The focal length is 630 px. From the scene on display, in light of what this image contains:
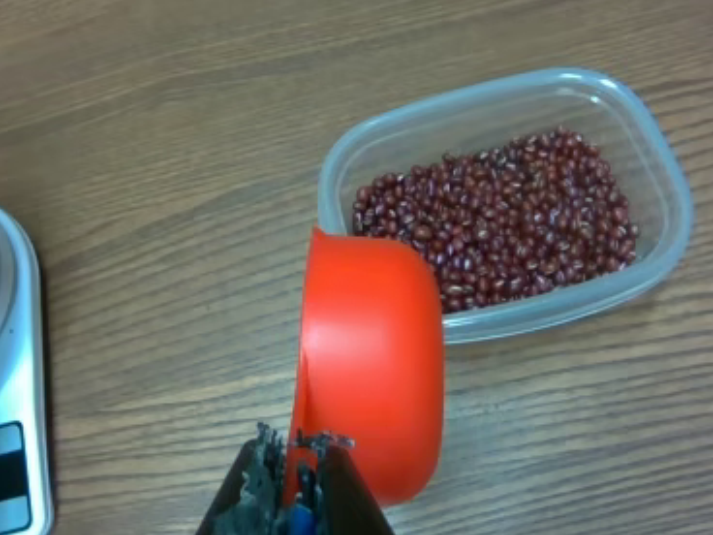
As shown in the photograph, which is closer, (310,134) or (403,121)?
(403,121)

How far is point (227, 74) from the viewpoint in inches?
16.64

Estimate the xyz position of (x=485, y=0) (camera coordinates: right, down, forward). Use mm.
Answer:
(86, -178, 420)

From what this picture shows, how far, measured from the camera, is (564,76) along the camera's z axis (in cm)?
30.6

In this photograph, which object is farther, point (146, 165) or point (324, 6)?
point (324, 6)

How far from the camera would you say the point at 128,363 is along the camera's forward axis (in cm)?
35.7

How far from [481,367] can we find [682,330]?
102 mm

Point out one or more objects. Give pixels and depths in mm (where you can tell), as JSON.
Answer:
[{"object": "plain orange-red scoop", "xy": [367, 365], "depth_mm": 115}, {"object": "white scale", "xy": [24, 346], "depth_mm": 343}, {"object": "clear tub", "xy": [667, 190]}]

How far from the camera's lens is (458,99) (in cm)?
30.8

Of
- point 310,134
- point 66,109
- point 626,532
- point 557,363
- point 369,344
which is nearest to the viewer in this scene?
point 369,344

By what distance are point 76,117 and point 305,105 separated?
0.164m

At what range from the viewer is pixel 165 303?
0.368m

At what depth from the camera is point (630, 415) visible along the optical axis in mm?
319

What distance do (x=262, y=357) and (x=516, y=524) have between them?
0.152 m

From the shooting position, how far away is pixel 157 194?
15.55 inches

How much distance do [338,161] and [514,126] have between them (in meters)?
0.097

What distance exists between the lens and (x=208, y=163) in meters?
0.399

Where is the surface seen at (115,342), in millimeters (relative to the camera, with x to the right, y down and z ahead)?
(-142, 44, 362)
